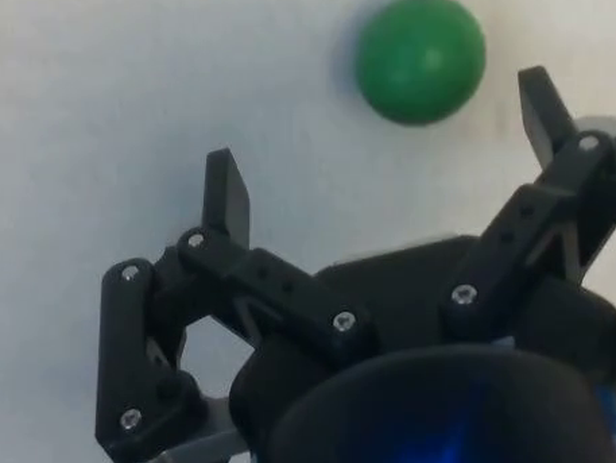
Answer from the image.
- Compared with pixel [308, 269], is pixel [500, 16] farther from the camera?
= no
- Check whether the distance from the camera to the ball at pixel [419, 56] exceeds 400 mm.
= no
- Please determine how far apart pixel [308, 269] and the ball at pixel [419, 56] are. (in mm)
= 131
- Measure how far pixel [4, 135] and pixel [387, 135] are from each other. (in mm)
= 154
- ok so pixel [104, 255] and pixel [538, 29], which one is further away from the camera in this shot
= pixel [104, 255]
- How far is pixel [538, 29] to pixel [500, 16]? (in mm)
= 15
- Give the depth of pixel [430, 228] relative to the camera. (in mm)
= 351
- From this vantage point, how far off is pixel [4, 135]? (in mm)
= 330
